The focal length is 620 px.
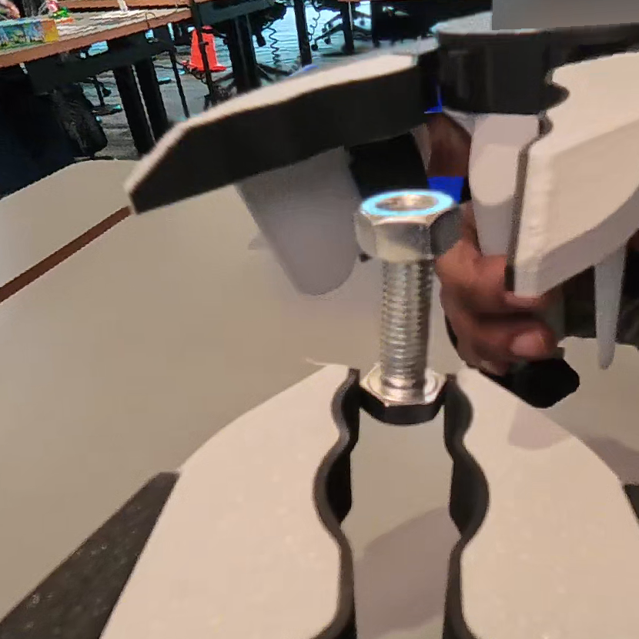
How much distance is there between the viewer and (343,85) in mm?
173

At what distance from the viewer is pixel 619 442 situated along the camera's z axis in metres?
0.28

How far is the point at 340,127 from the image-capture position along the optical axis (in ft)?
0.58

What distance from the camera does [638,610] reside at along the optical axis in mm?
65

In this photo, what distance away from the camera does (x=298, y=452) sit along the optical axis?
0.10 meters

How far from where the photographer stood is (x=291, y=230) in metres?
0.19

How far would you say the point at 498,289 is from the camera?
192mm

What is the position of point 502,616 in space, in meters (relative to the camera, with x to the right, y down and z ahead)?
(0.022, 0.035, 0.066)

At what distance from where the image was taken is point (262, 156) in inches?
6.66

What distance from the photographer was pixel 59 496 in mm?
310
